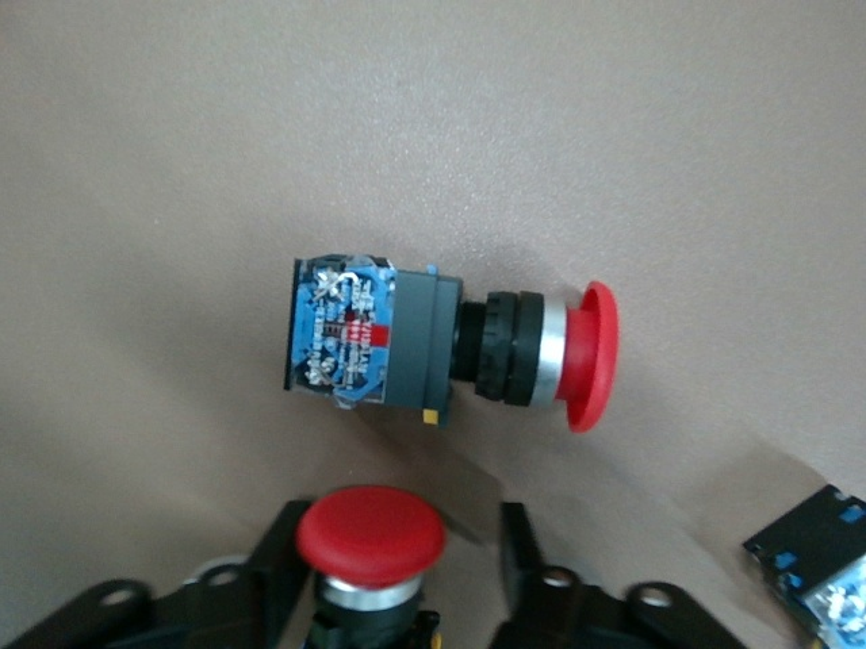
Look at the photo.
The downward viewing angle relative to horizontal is 84°.
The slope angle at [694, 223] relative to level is 0°.
